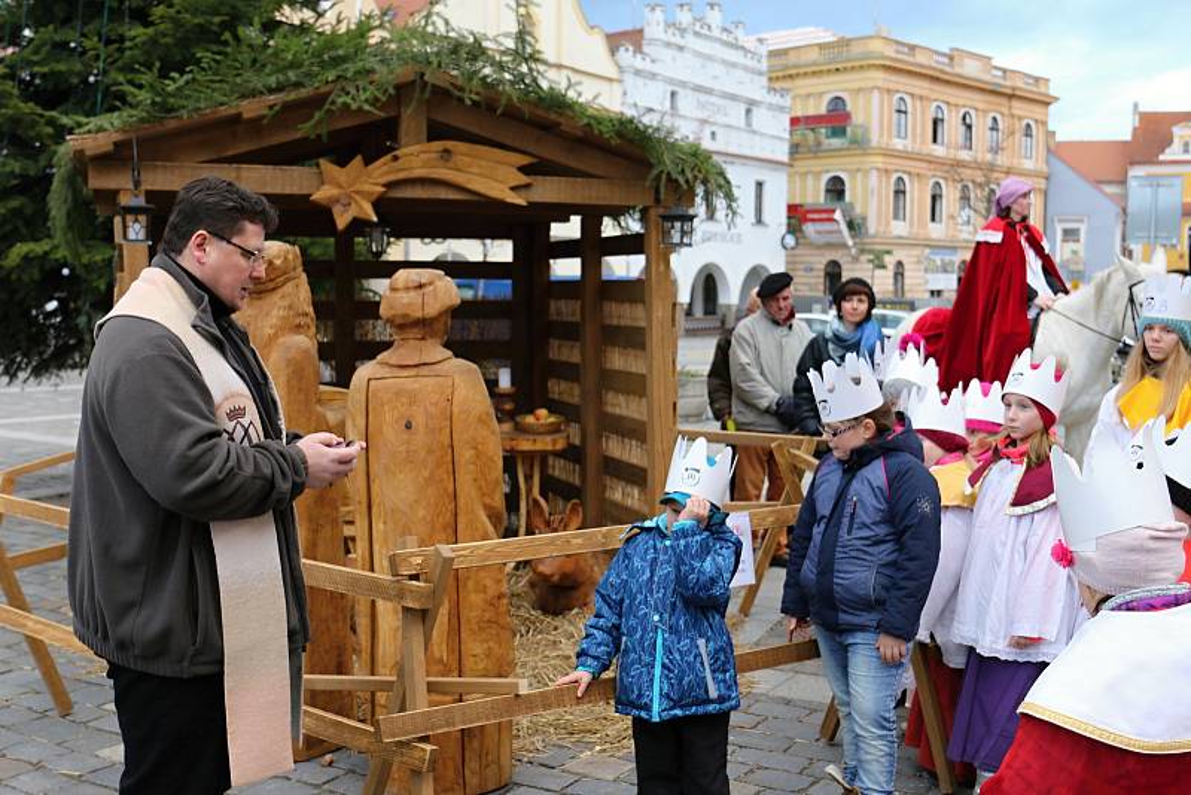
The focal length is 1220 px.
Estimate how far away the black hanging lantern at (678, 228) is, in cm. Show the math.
Edges: (678, 207), (678, 248)
Actual size ≈ 24.9 cm
Size in pixels = 248 − 207 = 41 px
Depth = focal length × actual size ÷ size in pixels = 1220 × 24.9 ÷ 41 = 740.9 cm
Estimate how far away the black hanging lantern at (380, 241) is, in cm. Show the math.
Edges: (377, 223), (380, 259)
Actual size ≈ 27.1 cm
Size in pixels = √((380 − 377)² + (259 − 223)²) = 36 px
Depth = focal length × actual size ÷ size in pixels = 1220 × 27.1 ÷ 36 = 918.4 cm
